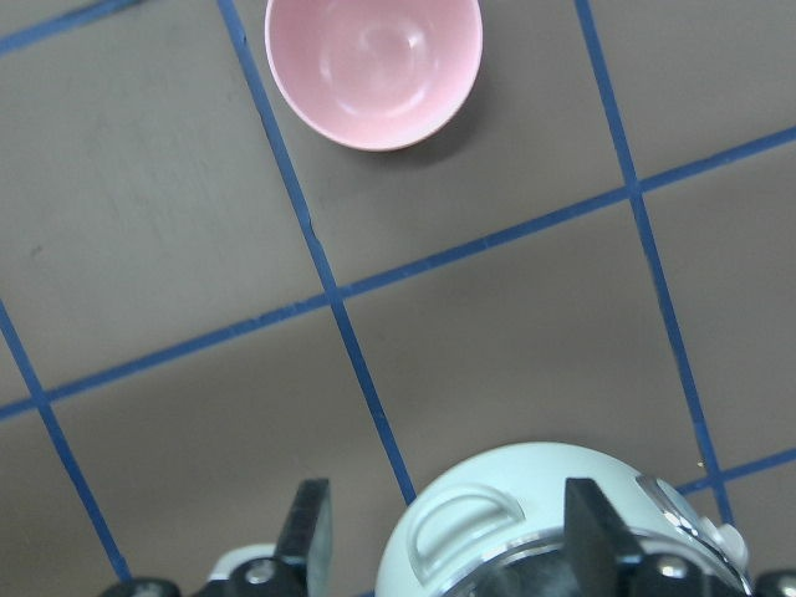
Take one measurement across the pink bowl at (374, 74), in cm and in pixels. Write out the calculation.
Physical size ≈ 12.7 cm
Opposite edges: (274, 75), (475, 75)
Size in pixels = 475 - 274 = 201 px
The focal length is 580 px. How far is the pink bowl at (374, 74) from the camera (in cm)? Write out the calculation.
Depth = focal length * physical size / size in pixels = 580 * 12.7 / 201 = 36.6 cm
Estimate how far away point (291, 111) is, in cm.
41.4
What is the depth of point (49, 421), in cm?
44.1
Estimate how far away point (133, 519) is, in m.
0.454
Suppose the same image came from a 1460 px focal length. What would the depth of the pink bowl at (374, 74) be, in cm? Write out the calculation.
Depth = focal length * physical size / size in pixels = 1460 * 12.7 / 201 = 92.2 cm
